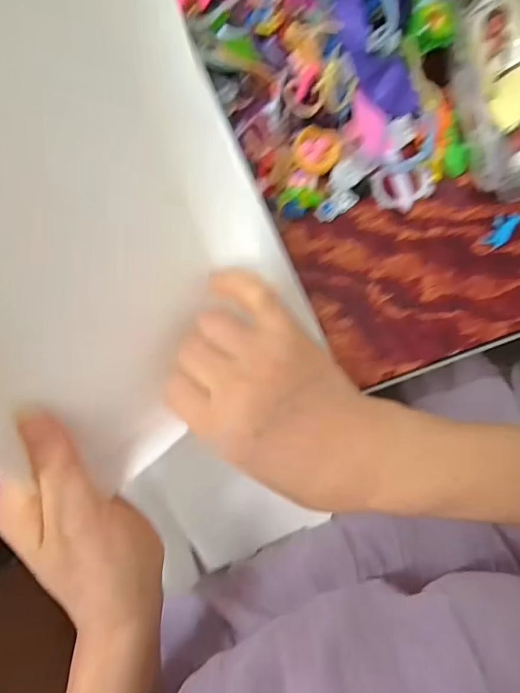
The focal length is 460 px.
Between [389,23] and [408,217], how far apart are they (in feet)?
0.414

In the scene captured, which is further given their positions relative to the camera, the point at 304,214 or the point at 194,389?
the point at 304,214

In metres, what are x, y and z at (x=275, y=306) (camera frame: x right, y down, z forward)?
(0.008, -0.020, 0.233)

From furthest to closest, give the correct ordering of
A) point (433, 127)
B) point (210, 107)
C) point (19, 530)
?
point (433, 127) > point (210, 107) > point (19, 530)

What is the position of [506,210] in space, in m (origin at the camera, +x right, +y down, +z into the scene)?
(0.188, -0.103, 0.349)

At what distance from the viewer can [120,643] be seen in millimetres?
233

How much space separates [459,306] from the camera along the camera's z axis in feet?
1.160

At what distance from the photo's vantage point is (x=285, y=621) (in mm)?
232

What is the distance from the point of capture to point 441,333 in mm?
352

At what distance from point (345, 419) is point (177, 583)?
0.213 metres

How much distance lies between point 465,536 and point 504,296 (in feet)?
0.596

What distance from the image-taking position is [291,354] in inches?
8.93

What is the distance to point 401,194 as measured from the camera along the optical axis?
0.351m

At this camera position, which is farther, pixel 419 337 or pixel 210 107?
pixel 419 337

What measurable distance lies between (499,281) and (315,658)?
0.953 ft

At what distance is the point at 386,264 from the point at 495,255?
84 mm

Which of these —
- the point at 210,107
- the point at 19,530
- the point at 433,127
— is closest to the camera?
the point at 19,530

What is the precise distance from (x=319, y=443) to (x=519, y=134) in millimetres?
260

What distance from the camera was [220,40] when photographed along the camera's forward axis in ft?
1.072

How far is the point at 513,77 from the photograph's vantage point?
311 millimetres

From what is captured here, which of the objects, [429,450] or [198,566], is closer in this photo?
[429,450]

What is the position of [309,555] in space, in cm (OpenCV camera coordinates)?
(3.4, 14.4, 31.1)

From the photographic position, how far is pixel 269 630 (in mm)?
234
